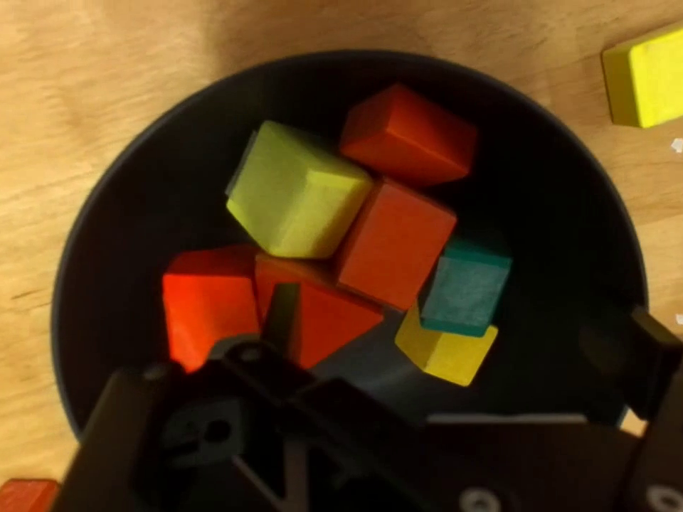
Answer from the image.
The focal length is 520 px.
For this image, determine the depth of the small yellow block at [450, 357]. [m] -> It's about 0.196 meters away.
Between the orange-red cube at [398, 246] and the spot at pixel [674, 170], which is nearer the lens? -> Closer: the orange-red cube at [398, 246]
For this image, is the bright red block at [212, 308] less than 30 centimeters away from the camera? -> yes
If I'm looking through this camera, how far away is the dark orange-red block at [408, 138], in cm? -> Roughly 14.7 centimeters.
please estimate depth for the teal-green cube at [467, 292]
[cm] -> The depth is 17.4 centimeters.
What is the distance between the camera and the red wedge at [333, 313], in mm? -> That's 166 millimeters.
